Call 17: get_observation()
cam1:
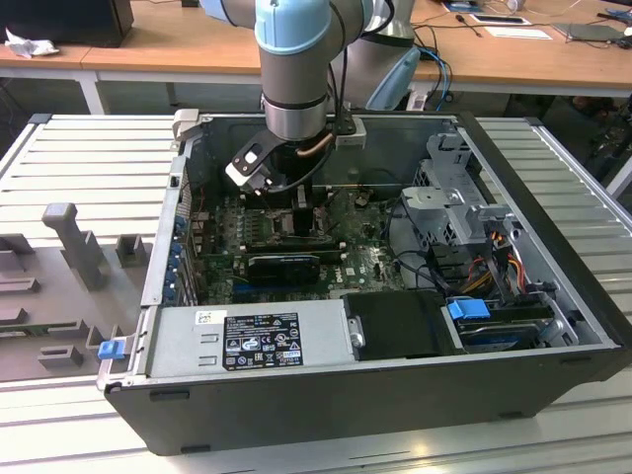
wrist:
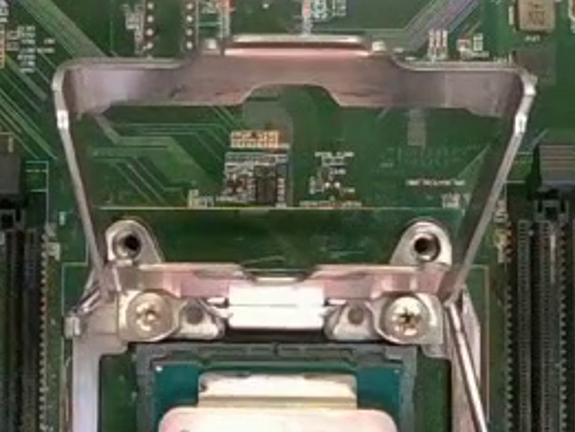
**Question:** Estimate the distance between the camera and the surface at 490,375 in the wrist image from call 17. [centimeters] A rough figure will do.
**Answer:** 17 cm

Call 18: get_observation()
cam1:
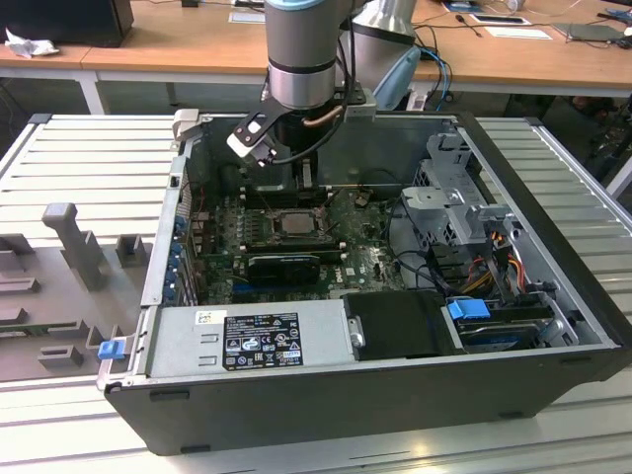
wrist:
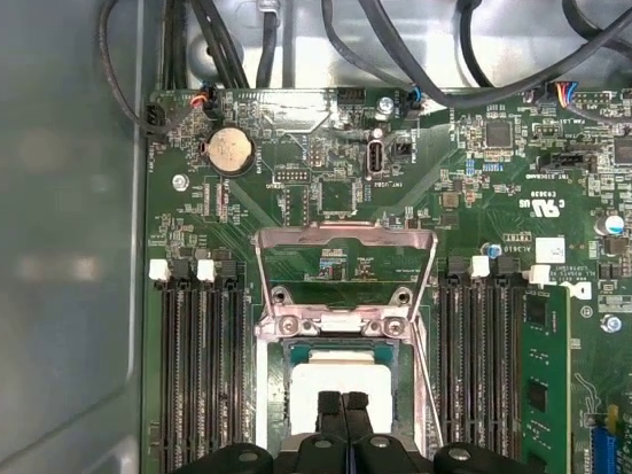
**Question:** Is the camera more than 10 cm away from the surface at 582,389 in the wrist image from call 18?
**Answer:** yep

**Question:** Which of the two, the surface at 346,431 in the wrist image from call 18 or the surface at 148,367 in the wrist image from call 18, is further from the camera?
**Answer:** the surface at 148,367 in the wrist image from call 18

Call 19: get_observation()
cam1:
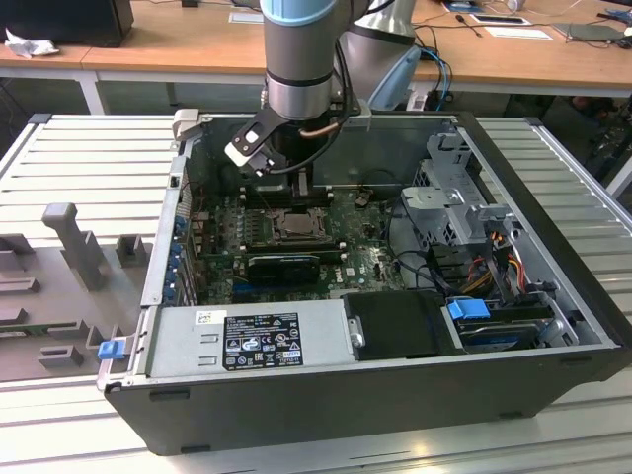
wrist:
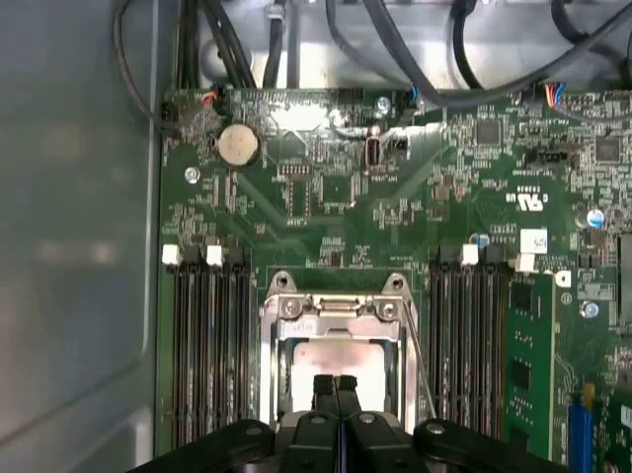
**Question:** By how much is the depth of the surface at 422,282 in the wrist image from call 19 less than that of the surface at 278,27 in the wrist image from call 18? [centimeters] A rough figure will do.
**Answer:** 4 cm

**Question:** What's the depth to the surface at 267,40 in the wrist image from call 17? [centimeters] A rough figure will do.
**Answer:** 17 cm

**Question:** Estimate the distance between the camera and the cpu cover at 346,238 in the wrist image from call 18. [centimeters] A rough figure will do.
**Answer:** 21 cm

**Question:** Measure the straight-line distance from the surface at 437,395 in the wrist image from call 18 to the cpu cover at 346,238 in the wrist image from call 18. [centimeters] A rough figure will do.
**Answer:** 8 cm

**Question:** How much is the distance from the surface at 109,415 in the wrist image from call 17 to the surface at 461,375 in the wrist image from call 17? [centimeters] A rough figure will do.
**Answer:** 7 cm

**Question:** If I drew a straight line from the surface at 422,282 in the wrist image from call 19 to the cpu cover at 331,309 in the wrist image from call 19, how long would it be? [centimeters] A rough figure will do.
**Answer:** 5 cm

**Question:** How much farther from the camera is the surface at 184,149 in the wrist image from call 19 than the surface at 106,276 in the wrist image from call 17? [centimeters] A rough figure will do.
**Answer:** 3 cm

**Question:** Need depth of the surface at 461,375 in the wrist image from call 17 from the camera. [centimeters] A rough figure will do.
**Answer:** 17 cm

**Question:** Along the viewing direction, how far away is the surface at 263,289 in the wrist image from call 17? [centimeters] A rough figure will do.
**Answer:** 16 cm

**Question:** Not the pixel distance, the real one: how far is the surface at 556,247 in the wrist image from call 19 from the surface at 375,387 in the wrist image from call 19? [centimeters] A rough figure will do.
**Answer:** 11 cm

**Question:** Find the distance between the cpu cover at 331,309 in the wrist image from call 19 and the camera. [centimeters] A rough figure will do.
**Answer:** 19 cm

